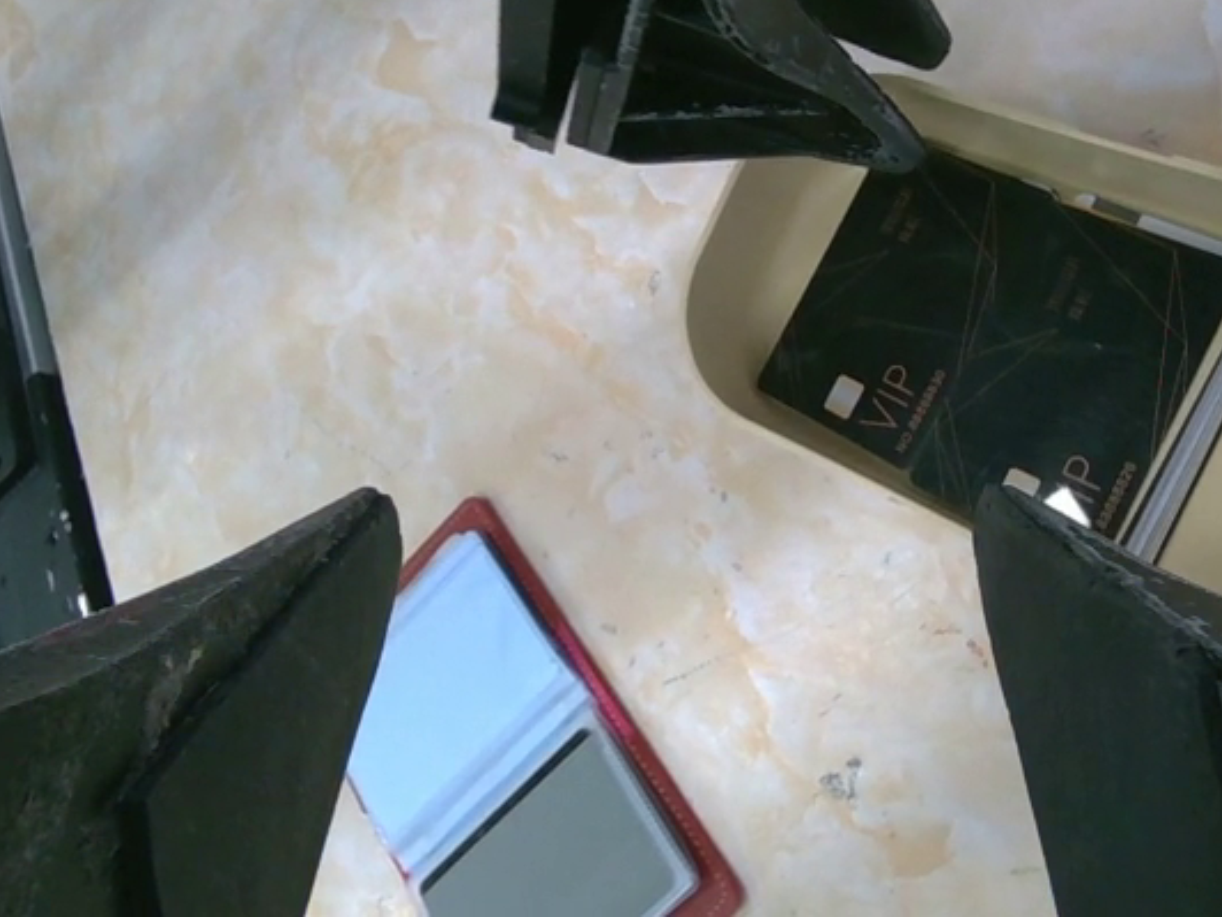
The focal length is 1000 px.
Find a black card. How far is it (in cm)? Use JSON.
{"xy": [1000, 336], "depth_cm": 26.6}
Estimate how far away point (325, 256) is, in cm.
41.3
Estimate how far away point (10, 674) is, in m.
0.079
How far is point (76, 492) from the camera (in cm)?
46.6
